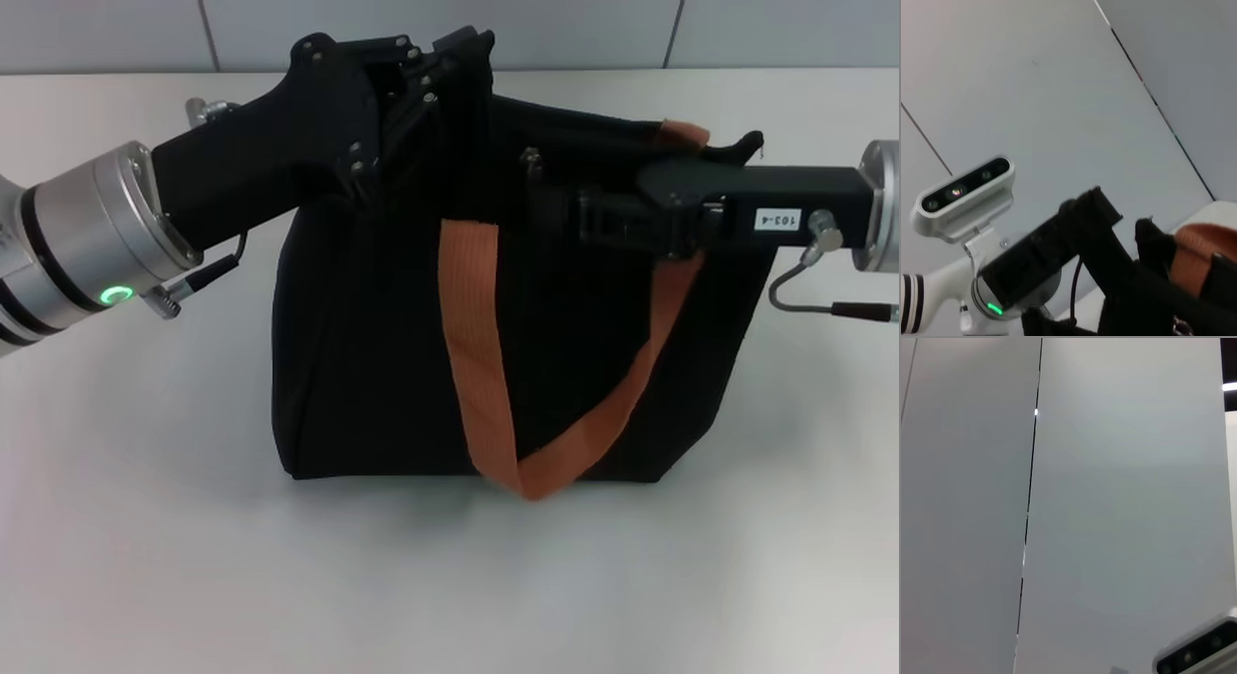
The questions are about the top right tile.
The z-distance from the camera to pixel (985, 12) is 84.9 centimeters.
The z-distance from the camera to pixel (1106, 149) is 91.6 centimeters.
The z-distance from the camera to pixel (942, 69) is 83.3 centimeters.
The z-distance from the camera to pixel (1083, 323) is 80.2 centimeters.
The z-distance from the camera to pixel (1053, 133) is 88.7 centimeters.
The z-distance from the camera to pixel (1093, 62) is 90.4 centimeters.
